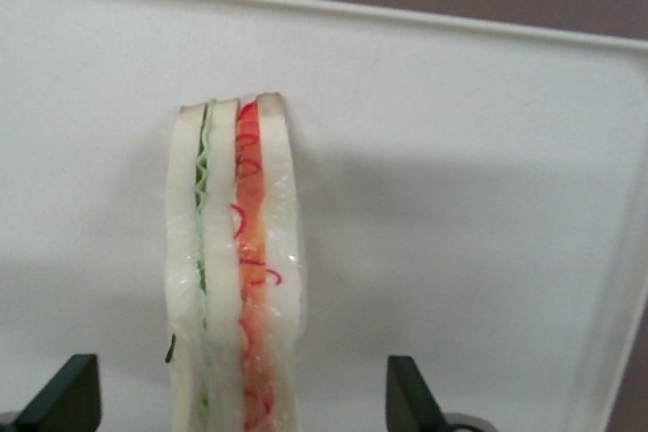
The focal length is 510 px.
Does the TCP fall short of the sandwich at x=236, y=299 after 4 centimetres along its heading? no
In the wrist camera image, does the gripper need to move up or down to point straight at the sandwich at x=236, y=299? up
